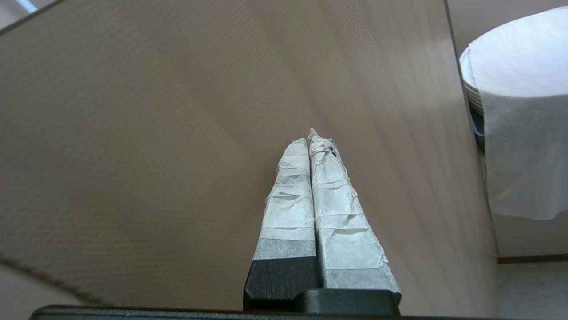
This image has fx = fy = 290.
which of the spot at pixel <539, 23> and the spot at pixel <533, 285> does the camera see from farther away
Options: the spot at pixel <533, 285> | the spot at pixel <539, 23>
the spot at pixel <533, 285>
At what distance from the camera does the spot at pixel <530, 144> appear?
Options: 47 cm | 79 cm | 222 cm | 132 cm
47 cm
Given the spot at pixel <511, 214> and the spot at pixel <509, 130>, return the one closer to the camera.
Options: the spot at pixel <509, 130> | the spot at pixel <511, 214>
the spot at pixel <509, 130>
